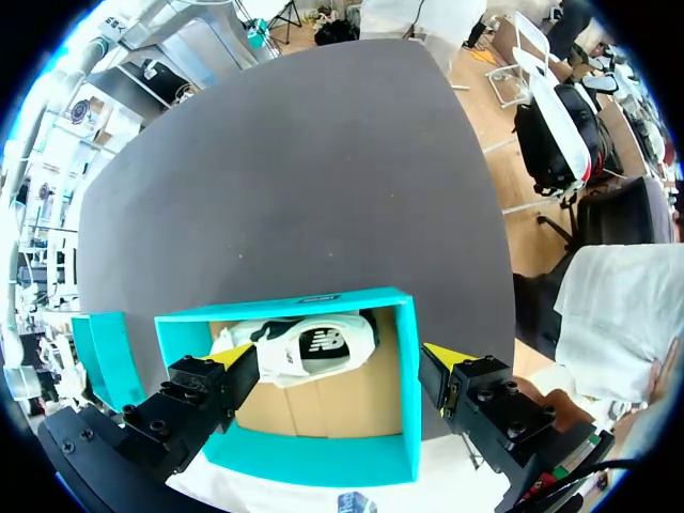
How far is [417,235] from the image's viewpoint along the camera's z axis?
358 millimetres

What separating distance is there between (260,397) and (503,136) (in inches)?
71.51

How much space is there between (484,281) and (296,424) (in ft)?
1.467

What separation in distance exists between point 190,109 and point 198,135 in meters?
0.150

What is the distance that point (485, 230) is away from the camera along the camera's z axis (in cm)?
34.3

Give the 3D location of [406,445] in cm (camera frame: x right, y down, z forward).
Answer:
(11.2, 30.8, 27.5)

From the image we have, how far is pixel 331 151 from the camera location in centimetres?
38.3

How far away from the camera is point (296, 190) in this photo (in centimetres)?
38.7

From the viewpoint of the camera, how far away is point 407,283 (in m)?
0.356

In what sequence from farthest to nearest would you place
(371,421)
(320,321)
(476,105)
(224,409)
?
(476,105) → (371,421) → (320,321) → (224,409)

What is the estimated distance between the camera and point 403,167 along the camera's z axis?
0.366 meters

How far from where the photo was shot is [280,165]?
0.394 m

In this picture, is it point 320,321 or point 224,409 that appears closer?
point 224,409

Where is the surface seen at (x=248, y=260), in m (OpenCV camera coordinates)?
(-0.167, -0.003, 0.391)

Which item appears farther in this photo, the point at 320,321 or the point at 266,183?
the point at 266,183

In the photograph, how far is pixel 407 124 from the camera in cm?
36.9

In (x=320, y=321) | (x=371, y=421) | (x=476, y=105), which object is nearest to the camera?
(x=320, y=321)

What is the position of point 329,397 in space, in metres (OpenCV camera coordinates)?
(-0.018, 0.243, 0.355)

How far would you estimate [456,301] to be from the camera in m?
0.344

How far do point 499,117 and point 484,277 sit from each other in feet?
5.078

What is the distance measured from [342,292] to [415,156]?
0.276 m

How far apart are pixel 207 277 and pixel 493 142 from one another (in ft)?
5.331
